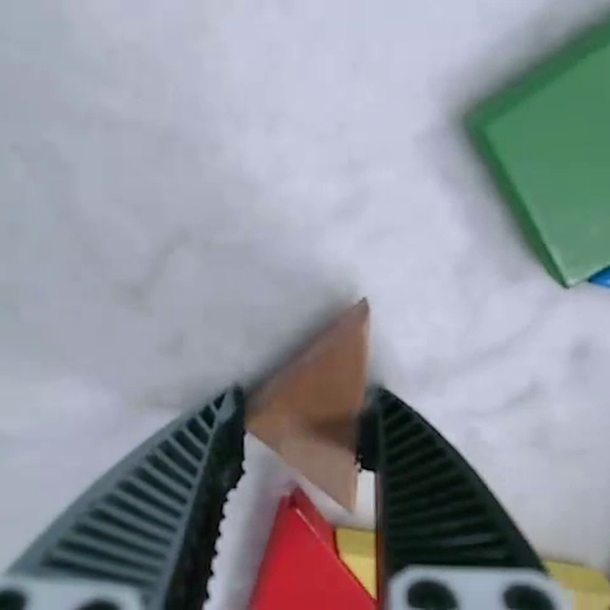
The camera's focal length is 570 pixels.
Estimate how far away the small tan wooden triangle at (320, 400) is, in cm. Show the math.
True span: about 2.3 cm
Edges: (249, 392), (365, 405)
Span in pixels = sqrt((365 - 249)^2 + (405 - 392)^2) = 117 px
Depth = focal length * true span / span in pixels = 570 * 2.3 / 117 = 11.2 cm
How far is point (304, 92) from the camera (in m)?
0.095
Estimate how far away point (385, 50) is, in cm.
9.3
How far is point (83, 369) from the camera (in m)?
0.115
